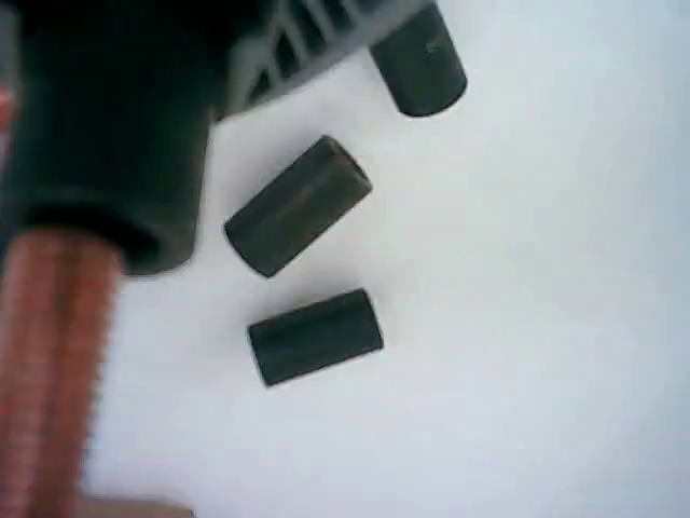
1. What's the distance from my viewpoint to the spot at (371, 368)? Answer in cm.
23.6 centimeters.
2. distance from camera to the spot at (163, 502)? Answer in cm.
22.2 centimeters.
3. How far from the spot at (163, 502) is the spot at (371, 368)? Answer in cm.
11.2 centimeters.
